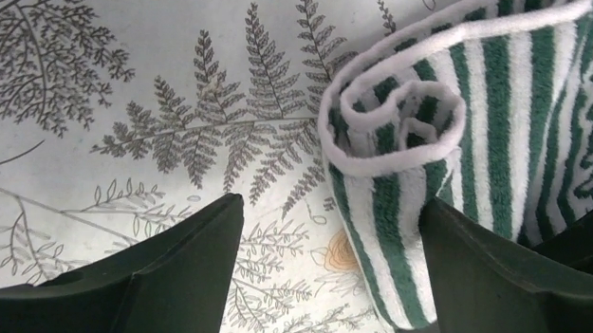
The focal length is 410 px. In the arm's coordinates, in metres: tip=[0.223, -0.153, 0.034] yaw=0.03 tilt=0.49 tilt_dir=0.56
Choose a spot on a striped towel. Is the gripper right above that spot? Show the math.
Striped towel: pixel (508, 112)
Spot straight below the gripper: (300, 155)
Gap right in the image ~ 0.077 m
Gap up in the image ~ 0.021 m
Image right, in the arm's axes = (cos(yaw), sin(yaw)) = (cos(0.03), sin(0.03)) = (1.000, 0.030)
Image up, in the arm's axes = (-sin(yaw), cos(yaw)) = (-0.030, 1.000)
Move = gap right * image right + gap up * image up = 0.077 * (1.000, 0.030) + 0.021 * (-0.030, 1.000) = (0.076, 0.023) m
New position = tip + move = (0.223, -0.153) + (0.076, 0.023) = (0.299, -0.130) m
Distance to move = sqrt(0.076**2 + 0.023**2) = 0.079 m
Lined up (within 0.02 m)? 0.079 >= 0.02, so no
